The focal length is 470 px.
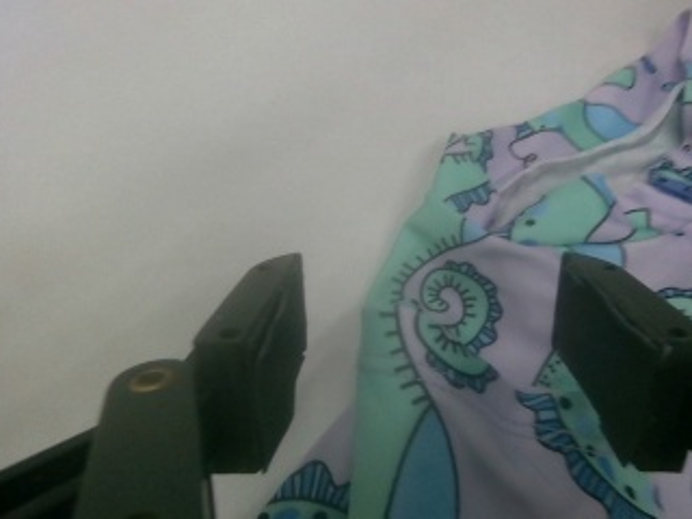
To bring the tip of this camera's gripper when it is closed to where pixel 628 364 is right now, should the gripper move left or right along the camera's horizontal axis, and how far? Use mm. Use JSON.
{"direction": "right", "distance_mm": 24}

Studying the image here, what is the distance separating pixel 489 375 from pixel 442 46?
0.140 m

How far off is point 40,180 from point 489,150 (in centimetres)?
14.1

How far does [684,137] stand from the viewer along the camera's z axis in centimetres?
14.8

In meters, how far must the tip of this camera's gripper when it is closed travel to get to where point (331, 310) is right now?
0.035

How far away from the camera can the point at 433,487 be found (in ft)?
0.297

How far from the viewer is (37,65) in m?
0.178

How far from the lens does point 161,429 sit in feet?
0.200

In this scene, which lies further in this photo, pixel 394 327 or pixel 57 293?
pixel 57 293

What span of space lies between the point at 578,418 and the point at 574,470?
0.034 ft

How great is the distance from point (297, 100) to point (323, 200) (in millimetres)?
43

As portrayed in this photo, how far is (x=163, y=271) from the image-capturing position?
0.468 feet

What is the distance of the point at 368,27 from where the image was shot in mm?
189

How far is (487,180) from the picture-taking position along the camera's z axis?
0.130m

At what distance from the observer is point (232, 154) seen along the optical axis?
16.1cm

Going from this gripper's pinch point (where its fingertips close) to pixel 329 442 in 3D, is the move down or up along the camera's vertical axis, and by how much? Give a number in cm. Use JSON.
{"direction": "down", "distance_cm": 3.2}

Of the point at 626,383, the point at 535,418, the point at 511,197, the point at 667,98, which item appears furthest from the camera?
the point at 667,98

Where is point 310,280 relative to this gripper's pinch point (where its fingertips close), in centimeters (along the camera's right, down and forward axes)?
(-3.0, -0.1, 2.9)

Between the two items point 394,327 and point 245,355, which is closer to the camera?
point 245,355

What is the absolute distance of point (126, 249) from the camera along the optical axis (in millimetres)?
146

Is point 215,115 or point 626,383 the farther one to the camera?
point 215,115

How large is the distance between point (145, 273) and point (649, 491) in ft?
0.452

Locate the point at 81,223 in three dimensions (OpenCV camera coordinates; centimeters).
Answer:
(-8.0, -1.1, 15.0)

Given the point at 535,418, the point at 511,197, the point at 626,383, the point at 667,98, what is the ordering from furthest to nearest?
the point at 667,98 > the point at 511,197 > the point at 535,418 > the point at 626,383

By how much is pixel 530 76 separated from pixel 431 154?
0.058 metres

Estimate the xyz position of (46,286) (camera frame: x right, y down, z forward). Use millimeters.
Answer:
(-85, 8, 141)

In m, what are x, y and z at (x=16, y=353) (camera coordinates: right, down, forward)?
(-0.088, 0.025, 0.133)
